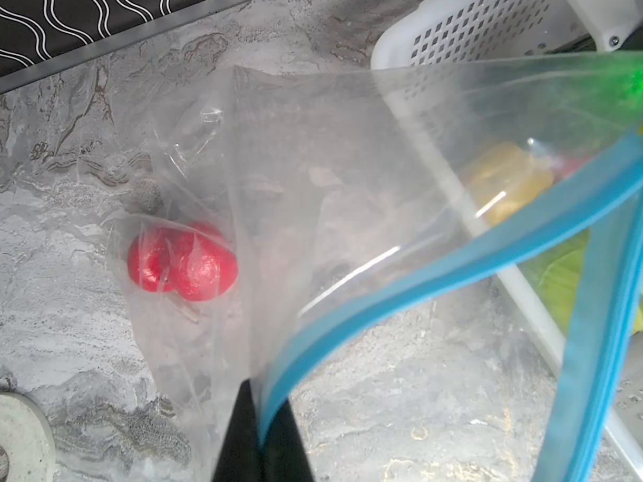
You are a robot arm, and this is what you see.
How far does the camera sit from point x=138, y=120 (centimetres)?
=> 36.1 cm.
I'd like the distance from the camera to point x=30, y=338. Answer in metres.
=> 0.331 m.
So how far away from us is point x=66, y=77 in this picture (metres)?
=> 0.362 m.
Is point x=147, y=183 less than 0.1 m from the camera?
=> No.
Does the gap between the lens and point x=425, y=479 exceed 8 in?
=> Yes.
